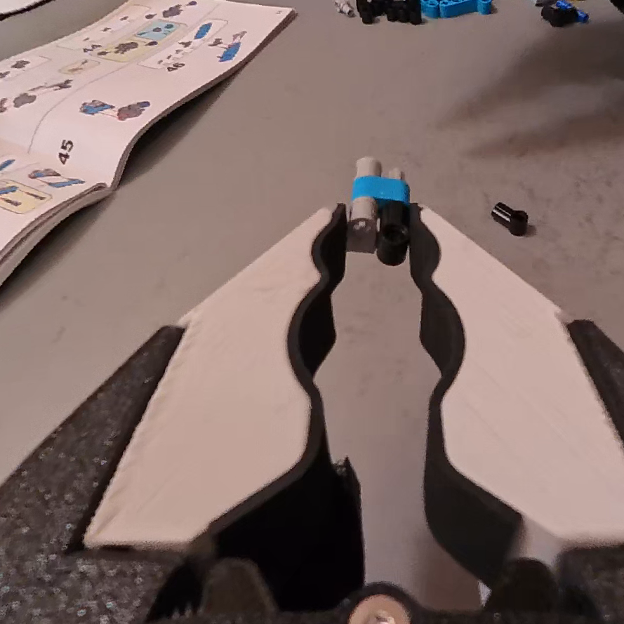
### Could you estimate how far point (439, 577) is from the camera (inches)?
From where the picture was taken, point (439, 577) is about 6.5 inches away.

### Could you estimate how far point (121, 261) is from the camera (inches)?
From where the picture was taken, point (121, 261) is about 10.3 inches away.

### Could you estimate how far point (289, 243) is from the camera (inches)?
From where the picture was taken, point (289, 243) is about 4.6 inches away.

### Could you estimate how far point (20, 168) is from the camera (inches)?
From where the picture was taken, point (20, 168) is about 11.5 inches away.

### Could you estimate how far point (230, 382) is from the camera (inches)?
From where the picture was taken, point (230, 382) is about 3.4 inches away.

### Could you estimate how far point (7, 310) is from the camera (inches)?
From where the picture was taken, point (7, 310) is about 10.0 inches away.

